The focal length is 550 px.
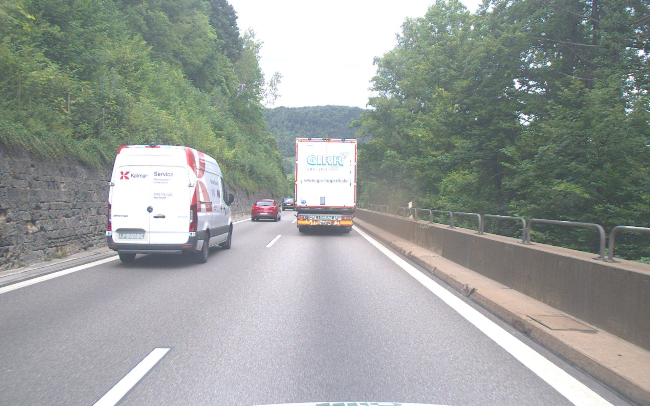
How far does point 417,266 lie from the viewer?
12907mm

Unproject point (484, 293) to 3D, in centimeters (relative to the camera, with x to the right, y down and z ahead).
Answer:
(235, 136, 830)

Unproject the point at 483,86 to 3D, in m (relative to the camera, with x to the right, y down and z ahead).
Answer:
(7.04, -4.97, 25.09)

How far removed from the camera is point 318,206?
22.1 m

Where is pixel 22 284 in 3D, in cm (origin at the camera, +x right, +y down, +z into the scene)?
(-522, 137, 927)

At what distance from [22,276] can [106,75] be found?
13853mm

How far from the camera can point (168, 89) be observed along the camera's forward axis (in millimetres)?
30896

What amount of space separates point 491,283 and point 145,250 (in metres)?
6.54

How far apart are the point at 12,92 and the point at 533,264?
12038mm

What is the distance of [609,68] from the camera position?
19879mm

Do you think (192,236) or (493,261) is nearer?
(493,261)

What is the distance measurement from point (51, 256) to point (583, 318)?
36.0 ft

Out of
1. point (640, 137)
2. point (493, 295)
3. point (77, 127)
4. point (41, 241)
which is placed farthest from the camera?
point (640, 137)

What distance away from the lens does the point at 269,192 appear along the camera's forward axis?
250 feet

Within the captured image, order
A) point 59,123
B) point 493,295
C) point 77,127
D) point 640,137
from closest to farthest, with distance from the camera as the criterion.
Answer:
point 493,295 < point 59,123 < point 77,127 < point 640,137

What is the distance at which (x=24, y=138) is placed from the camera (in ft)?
40.4

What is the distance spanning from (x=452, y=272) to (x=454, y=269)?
0.64m

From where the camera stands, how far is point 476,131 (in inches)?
931

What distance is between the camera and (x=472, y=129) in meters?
28.3

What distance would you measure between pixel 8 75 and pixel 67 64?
17.4 ft

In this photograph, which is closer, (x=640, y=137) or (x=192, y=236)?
(x=192, y=236)

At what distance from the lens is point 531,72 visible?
22.1 m

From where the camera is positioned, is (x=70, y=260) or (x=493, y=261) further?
(x=70, y=260)
